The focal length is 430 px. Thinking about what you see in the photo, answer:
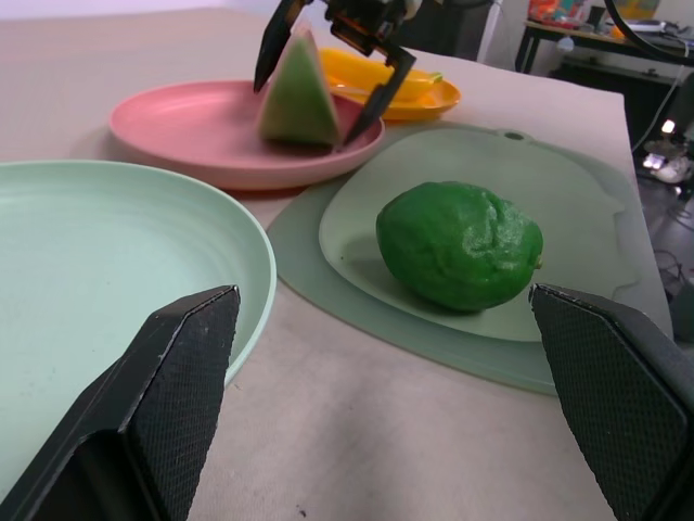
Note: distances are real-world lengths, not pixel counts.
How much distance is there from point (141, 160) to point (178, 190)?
0.050 meters

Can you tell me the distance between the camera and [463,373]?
0.166 m

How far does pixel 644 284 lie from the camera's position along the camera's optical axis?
225mm

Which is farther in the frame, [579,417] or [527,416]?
[527,416]

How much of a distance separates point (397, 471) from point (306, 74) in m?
0.242

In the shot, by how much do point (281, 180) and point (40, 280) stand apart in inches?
5.20

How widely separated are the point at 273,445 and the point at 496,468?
0.071m

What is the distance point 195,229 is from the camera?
0.208m

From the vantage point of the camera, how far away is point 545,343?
92 millimetres

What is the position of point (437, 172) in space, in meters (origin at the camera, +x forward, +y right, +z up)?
(0.309, 0.066, 0.065)

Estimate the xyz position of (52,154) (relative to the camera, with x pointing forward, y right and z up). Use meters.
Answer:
(0.275, -0.191, 0.070)

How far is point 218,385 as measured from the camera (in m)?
0.087

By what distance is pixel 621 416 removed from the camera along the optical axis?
0.068 metres

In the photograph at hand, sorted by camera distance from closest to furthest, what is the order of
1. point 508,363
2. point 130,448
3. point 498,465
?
1. point 130,448
2. point 498,465
3. point 508,363

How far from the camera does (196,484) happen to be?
2.95 inches

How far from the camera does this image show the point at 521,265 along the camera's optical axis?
0.550 feet

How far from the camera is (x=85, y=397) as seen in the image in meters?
0.061

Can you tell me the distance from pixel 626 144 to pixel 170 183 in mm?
442

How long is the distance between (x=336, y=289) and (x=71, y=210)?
14.3 centimetres

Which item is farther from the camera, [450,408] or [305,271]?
[305,271]

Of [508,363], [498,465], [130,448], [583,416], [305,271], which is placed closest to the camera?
[130,448]

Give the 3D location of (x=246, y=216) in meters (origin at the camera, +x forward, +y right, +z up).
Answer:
(0.193, -0.045, 0.021)

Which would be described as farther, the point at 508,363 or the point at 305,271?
the point at 305,271
